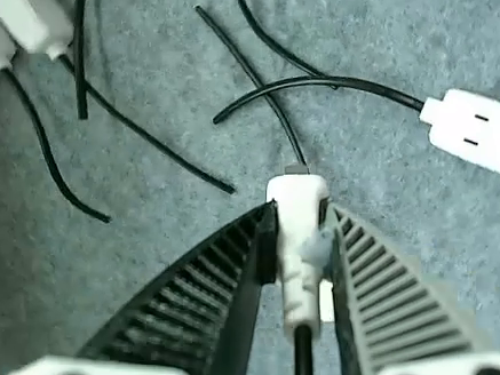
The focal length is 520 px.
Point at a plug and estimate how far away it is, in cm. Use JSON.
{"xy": [492, 134], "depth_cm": 22.4}
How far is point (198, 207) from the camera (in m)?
0.316
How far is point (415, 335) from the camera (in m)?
0.085
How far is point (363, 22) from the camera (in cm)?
25.5
